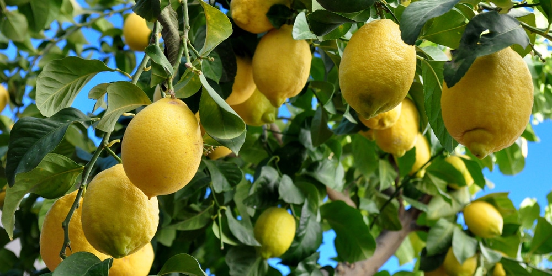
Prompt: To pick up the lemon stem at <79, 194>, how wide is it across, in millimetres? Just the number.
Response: 4

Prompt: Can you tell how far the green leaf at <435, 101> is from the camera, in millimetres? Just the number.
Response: 673

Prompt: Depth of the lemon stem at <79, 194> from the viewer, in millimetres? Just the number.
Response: 650

